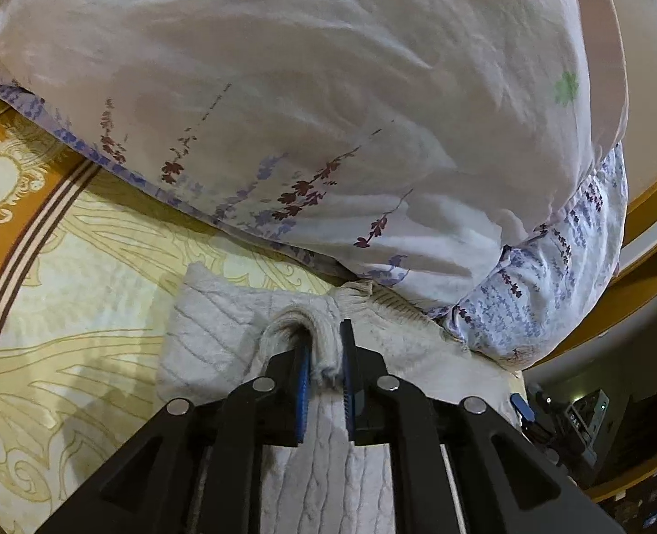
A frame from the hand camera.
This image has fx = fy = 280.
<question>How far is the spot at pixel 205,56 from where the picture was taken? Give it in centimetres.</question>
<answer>6.9 cm or so.</answer>
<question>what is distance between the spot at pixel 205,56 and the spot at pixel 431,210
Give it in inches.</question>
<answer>Just about 5.9 in.</answer>
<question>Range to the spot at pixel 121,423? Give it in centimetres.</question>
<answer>About 8.0 cm.</answer>
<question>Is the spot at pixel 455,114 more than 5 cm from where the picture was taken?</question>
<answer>yes</answer>
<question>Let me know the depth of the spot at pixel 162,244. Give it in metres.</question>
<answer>Close to 0.135 m.</answer>
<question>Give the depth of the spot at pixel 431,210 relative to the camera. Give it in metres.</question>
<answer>Maybe 0.167 m.</answer>
